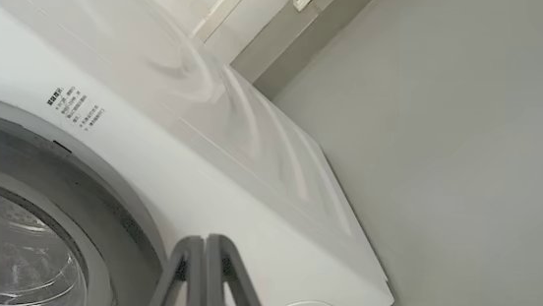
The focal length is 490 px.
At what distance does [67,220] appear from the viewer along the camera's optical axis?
0.465m

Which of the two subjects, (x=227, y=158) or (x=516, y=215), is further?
(x=516, y=215)

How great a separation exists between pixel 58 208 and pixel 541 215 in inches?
21.80

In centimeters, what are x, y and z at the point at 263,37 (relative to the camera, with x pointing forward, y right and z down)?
(147.0, -3.4, -33.2)

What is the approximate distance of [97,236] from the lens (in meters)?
0.473

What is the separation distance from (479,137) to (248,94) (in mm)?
371

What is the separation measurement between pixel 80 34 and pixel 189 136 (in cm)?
15.2

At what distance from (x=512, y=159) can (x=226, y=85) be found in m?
0.428

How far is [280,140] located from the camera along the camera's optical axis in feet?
2.671

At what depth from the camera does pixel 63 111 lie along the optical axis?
0.446 metres

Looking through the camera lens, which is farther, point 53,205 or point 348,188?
point 348,188

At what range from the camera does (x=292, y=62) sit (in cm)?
133.5

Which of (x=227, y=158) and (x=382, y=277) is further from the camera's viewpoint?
(x=382, y=277)

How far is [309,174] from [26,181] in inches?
18.04

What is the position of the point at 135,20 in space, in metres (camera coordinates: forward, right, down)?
(0.676, -0.192, -0.185)

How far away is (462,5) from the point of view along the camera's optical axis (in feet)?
3.325

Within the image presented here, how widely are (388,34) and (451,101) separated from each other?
333 mm

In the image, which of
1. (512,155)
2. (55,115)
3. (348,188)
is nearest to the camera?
(55,115)

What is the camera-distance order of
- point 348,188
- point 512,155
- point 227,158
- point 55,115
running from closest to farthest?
point 55,115, point 227,158, point 512,155, point 348,188

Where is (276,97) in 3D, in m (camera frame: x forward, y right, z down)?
(1.364, 0.006, -0.148)

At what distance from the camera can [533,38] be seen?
0.822 meters

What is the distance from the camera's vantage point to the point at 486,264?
630 millimetres

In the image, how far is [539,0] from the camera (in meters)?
0.866
